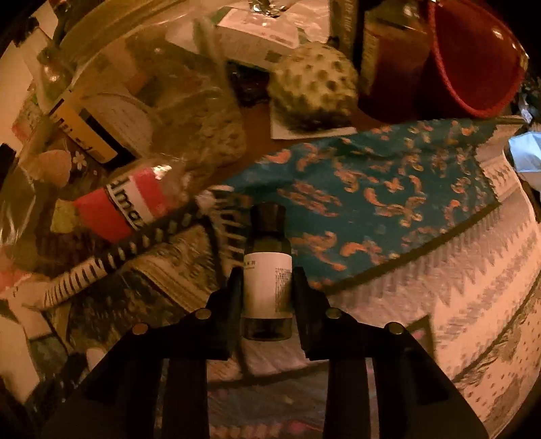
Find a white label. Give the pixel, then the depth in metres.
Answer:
(267, 283), 0.101 metres

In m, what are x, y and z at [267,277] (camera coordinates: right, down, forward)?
(0.002, 0.027, 0.102)

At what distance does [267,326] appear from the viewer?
0.315 feet

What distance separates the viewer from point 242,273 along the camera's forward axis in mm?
110

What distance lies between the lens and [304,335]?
7.1cm

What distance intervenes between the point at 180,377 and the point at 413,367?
76 mm

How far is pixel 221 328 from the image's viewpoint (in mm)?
70

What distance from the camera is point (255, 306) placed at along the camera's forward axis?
3.89 inches

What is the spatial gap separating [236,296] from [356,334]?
5.6 centimetres

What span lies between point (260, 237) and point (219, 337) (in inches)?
2.36

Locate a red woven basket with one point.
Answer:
[473,57]

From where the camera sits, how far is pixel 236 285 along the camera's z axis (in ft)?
0.327

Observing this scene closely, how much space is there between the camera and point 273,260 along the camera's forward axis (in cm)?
10.5

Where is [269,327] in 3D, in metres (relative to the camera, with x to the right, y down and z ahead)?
(0.003, 0.053, 0.096)

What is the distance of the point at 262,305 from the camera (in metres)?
0.098

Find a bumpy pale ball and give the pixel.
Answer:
[314, 88]
